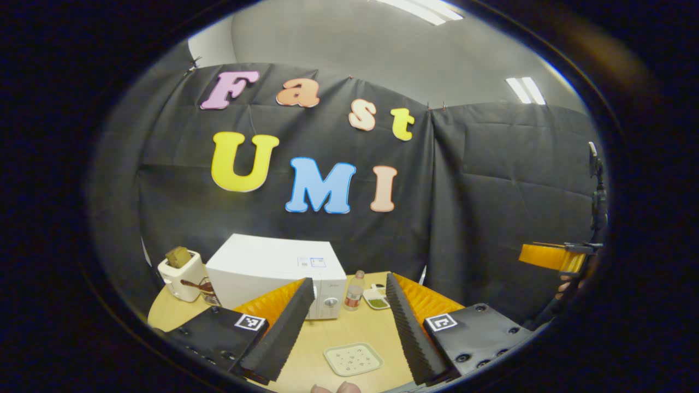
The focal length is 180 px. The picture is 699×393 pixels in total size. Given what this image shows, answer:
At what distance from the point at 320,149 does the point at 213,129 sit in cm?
64.6

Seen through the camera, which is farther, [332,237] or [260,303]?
[332,237]

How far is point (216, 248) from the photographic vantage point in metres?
0.71

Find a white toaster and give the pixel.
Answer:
[179,273]

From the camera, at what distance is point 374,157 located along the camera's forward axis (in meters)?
1.09

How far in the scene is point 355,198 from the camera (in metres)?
1.06

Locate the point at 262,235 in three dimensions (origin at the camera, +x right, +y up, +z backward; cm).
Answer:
(-47.0, -21.7, -84.6)

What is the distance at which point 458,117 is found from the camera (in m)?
1.05

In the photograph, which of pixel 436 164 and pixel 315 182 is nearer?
pixel 315 182

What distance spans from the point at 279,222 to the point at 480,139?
1462 mm

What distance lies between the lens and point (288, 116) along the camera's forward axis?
833mm

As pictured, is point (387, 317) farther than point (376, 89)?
No

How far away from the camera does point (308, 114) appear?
2.906ft

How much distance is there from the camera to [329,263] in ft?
1.87

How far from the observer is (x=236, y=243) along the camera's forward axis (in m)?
0.56

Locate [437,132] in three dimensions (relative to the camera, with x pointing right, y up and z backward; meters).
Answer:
(0.724, 0.638, -1.215)

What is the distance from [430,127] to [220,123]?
1.52 m

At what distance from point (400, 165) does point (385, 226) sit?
19.65 inches
